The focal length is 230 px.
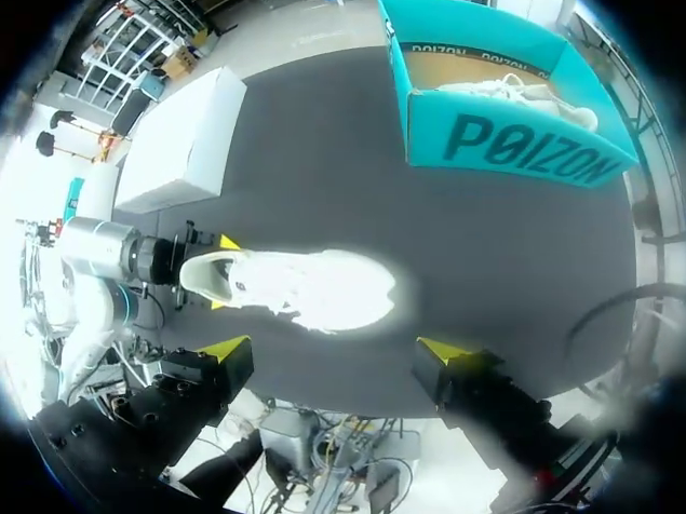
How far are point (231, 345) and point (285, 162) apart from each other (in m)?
0.334

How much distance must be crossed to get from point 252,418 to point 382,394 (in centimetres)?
141.8

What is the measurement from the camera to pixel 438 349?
0.297ft

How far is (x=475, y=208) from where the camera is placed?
0.282 m

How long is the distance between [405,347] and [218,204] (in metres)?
0.409

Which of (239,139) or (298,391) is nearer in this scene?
(298,391)

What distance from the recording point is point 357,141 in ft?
1.074

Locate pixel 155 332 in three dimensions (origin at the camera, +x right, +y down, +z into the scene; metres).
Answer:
(-0.504, 0.203, 0.434)

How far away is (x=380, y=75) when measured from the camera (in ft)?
1.062

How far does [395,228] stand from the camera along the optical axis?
308mm

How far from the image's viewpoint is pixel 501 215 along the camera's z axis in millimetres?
271

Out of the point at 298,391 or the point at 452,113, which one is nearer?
the point at 452,113

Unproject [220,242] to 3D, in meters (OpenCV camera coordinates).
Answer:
(-0.190, -0.023, 0.320)

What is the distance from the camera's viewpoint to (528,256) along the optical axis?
0.257 meters

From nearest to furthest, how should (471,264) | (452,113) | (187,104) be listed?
(452,113) → (471,264) → (187,104)

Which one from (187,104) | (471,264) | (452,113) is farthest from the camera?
(187,104)

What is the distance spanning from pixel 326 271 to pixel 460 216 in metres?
0.200

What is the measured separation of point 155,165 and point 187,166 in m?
0.125

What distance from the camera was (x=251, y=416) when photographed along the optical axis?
117.8cm

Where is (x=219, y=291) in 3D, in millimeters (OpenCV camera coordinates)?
(-184, 51, 304)

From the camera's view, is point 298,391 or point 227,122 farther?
point 227,122

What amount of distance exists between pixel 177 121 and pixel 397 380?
24.82 inches

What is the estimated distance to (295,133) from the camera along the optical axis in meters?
0.354
